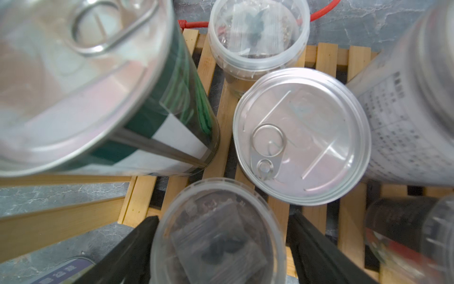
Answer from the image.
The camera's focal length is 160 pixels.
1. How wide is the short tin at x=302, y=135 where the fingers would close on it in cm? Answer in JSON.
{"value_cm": 7.7}
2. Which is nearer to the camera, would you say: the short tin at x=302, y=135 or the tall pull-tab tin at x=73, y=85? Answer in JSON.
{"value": "tall pull-tab tin"}
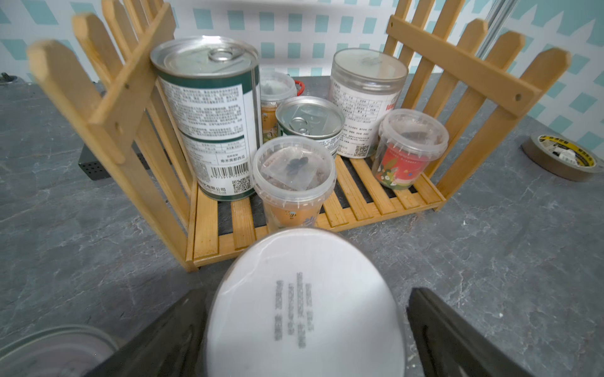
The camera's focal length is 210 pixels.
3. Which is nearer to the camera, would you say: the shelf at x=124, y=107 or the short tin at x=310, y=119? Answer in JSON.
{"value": "shelf"}
